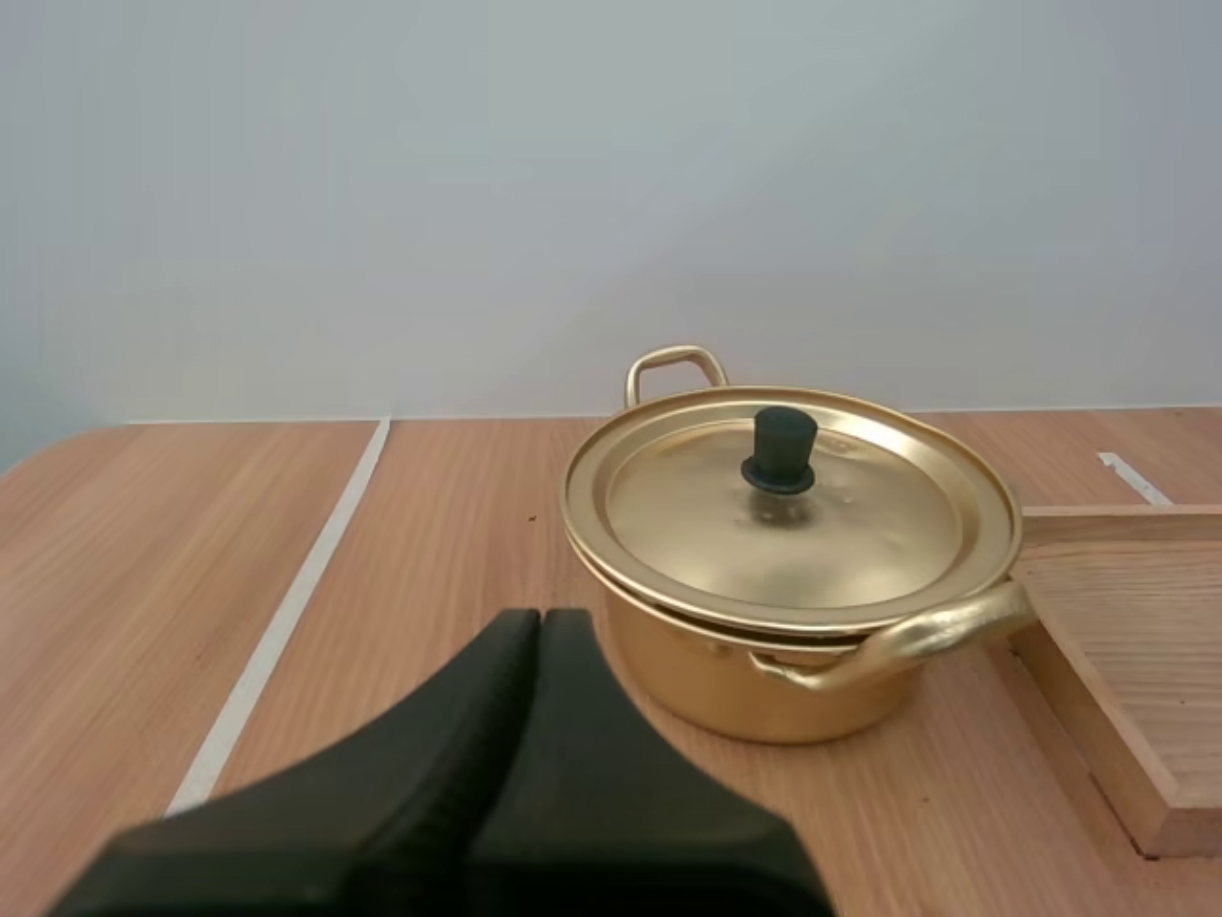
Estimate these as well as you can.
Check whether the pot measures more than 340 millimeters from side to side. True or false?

False.

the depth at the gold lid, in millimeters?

Approx. 264 millimeters.

